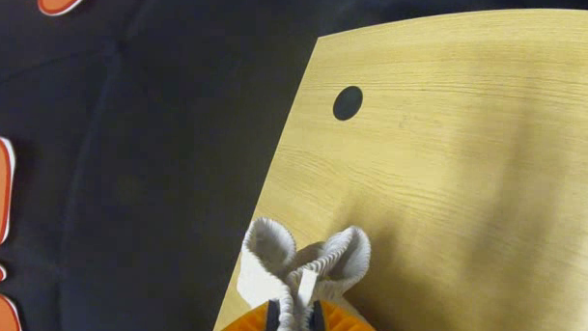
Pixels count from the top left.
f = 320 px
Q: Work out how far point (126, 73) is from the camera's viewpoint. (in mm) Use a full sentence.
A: The camera is separated from point (126, 73) by 308 millimeters.
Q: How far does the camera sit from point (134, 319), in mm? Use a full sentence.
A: Looking through the camera, point (134, 319) is about 378 millimeters away.
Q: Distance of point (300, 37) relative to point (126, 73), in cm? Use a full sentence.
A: In the real scene, point (126, 73) and point (300, 37) are separated by 26.6 centimeters, point to point.
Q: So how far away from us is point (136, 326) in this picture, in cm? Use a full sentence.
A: The distance from the camera to point (136, 326) is 38.2 centimeters.
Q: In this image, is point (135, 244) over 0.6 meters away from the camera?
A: no
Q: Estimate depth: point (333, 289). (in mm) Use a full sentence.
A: Point (333, 289) sits 137 millimeters from the camera.
